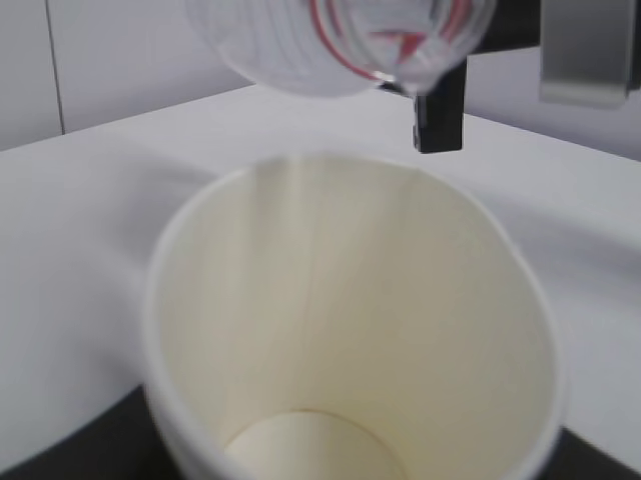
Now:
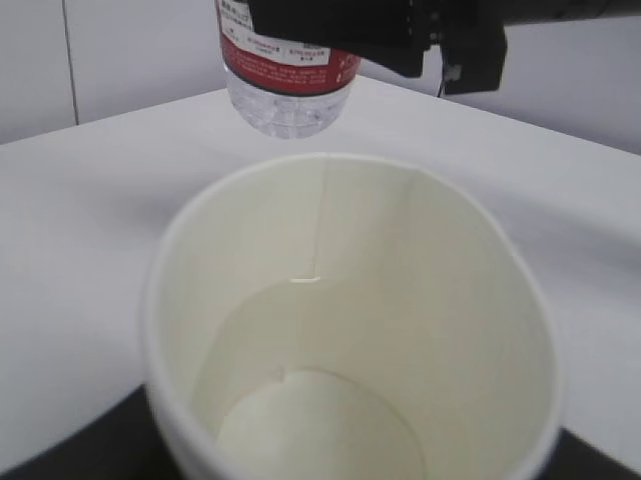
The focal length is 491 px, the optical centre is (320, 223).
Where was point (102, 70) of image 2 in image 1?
[88, 79]
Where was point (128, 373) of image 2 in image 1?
[114, 384]
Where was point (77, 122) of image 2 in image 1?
[63, 131]
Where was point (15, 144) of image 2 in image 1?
[0, 154]
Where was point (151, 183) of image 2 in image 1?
[138, 192]
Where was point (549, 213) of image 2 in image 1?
[535, 216]
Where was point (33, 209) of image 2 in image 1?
[18, 220]
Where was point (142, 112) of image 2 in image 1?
[129, 120]
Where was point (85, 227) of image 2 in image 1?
[71, 237]
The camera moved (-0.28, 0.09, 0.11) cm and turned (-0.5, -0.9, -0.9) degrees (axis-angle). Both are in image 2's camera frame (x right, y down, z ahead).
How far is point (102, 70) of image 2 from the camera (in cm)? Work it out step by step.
In image 1: (88, 79)
Lens distortion: small
With the camera's turn undone = (88, 79) rotated by (0.5, 0.9, 0.9) degrees = (99, 72)
Parallax in x = 99 - 102 = -3 px, too small to triangulate
Depth ≈ 42.8 cm
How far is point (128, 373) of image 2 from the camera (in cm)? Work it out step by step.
In image 1: (114, 384)
Lens distortion: small
With the camera's turn undone = (114, 384) rotated by (0.5, 0.9, 0.9) degrees = (121, 375)
Parallax in x = 121 - 128 = -7 px, too small to triangulate
Depth ≈ 19.7 cm
